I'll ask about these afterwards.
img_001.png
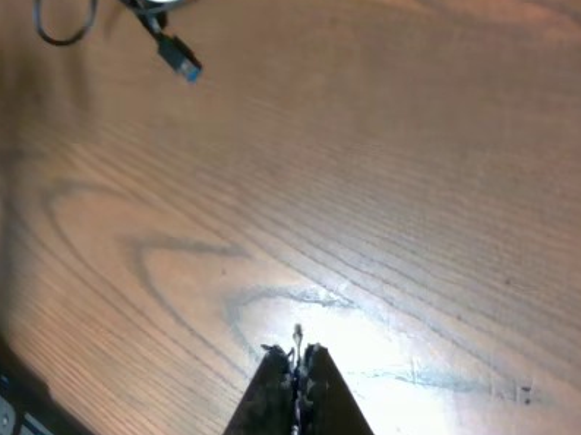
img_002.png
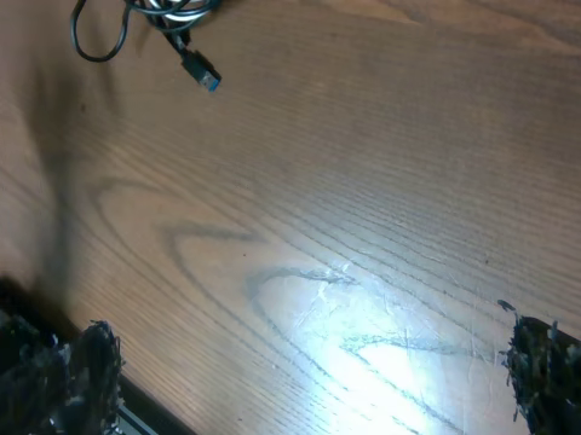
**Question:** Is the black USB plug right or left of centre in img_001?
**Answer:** Left

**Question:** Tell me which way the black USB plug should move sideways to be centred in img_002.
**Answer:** Right

